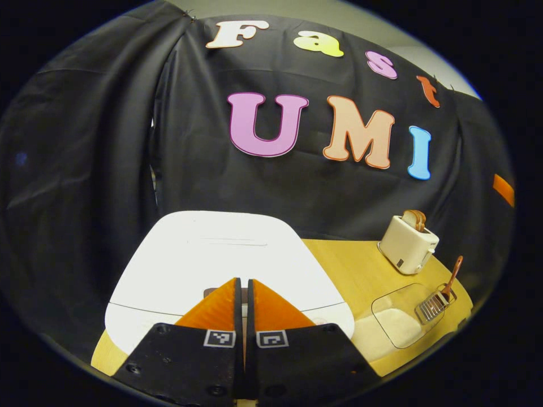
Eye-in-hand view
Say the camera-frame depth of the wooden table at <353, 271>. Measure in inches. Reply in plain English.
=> The camera sees the wooden table at <353, 271> at a depth of 19.0 in.
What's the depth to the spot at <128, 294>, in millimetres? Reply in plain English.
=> The camera sees the spot at <128, 294> at a depth of 120 mm.
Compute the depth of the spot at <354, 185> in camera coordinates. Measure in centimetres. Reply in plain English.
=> The spot at <354, 185> is at a depth of 69.0 cm.
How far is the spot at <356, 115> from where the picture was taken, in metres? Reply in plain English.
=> Seen from the camera, the spot at <356, 115> lies at a depth of 0.574 m.
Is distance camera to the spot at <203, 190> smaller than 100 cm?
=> yes
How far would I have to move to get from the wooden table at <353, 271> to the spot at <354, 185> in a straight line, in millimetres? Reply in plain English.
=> distance from the wooden table at <353, 271> to the spot at <354, 185> is roughly 388 mm
